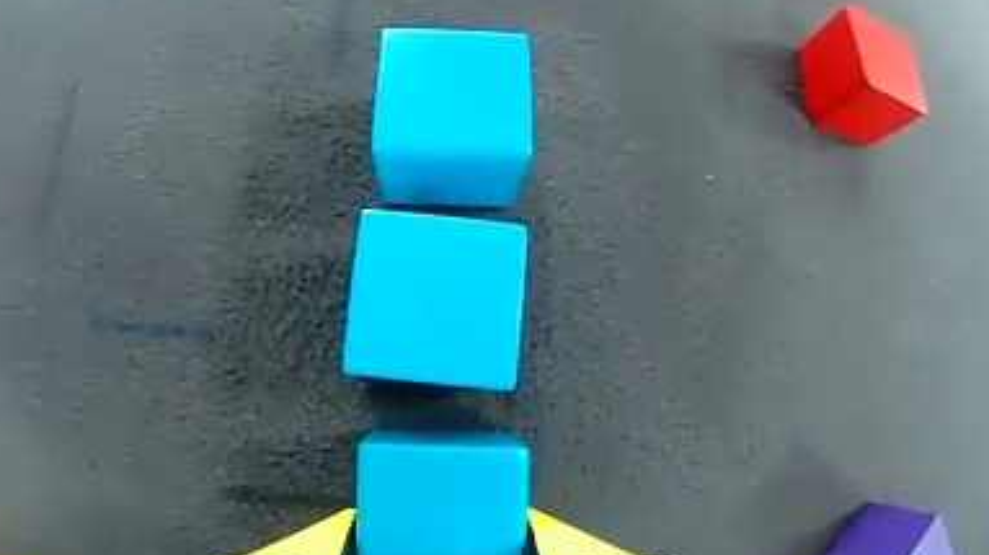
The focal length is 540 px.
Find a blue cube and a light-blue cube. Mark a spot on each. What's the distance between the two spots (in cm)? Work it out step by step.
Blue cube: pixel (455, 91), depth ~ 10.0 cm
Light-blue cube: pixel (440, 494), depth ~ 9.0 cm
Gap in the image plane ~ 7.4 cm
Depth gap = 10.0 - 9.0 = 1.0 cm
Straight-line distance = sqrt(gap in the image plane**2 + depth gap**2) = sqrt(7.4**2 + 1.0**2) = 7.5 cm
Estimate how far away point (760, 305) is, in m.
0.126
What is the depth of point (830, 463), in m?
0.120
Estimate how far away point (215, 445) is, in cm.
11.8
